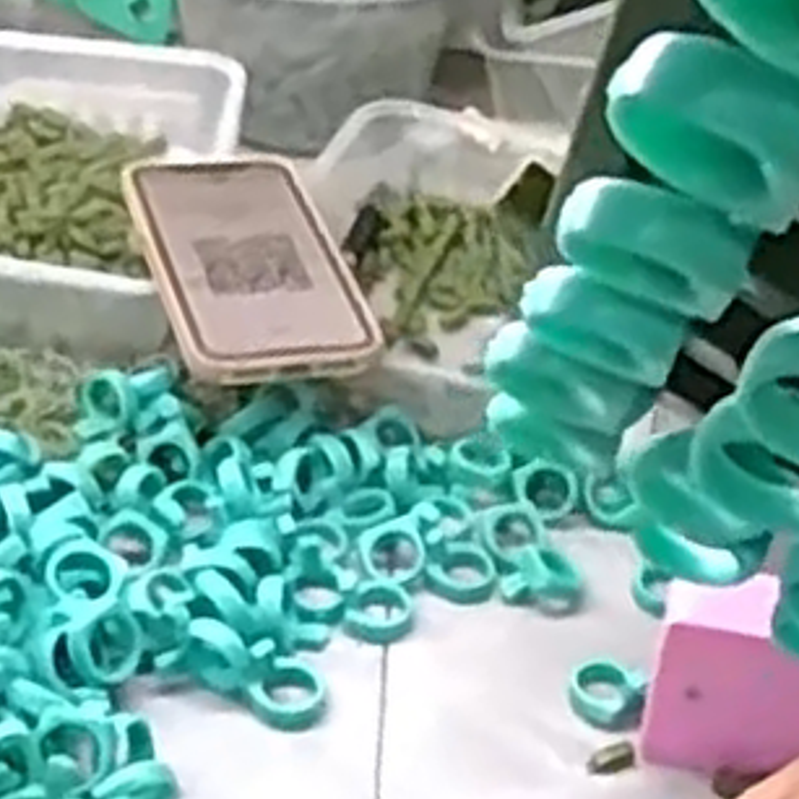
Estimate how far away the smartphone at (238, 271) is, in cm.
70.9
